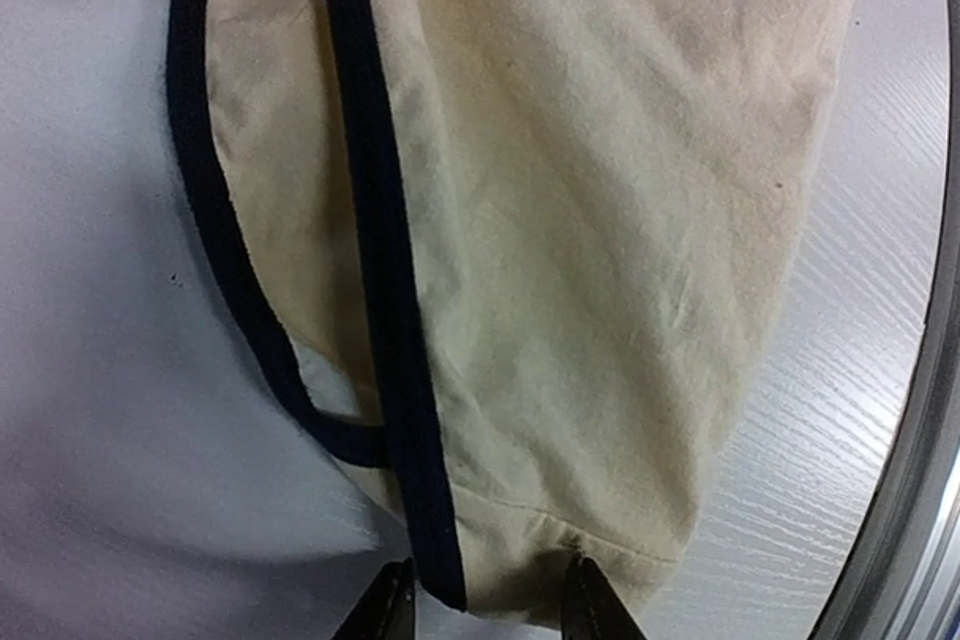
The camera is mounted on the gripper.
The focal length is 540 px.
Q: Turning the photo upside down by flipping it top to bottom, on which side would the metal rail at (948, 414) appear, right or left?
A: Right.
Q: Which side of the metal rail at (948, 414) is the inner side, facing the cream underwear at (600, 256), in the image, right or left?
A: Left.
